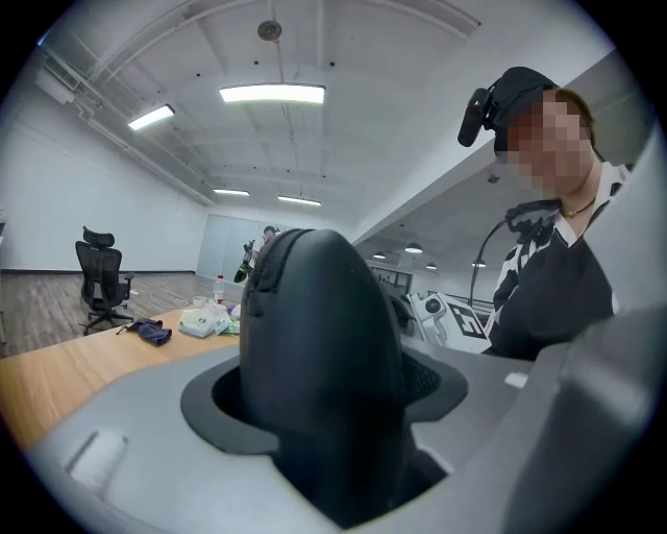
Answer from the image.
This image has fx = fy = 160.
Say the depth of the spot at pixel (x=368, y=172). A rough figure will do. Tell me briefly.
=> The spot at pixel (x=368, y=172) is at a depth of 349 centimeters.
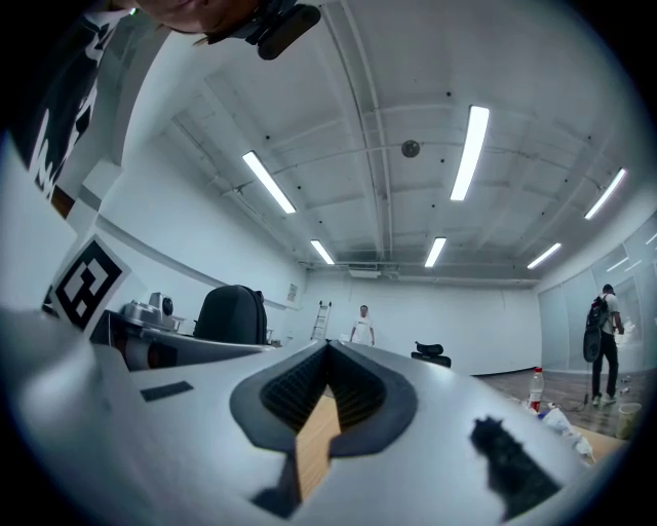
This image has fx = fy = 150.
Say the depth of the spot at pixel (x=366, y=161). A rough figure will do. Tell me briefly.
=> The spot at pixel (x=366, y=161) is at a depth of 206 centimeters.
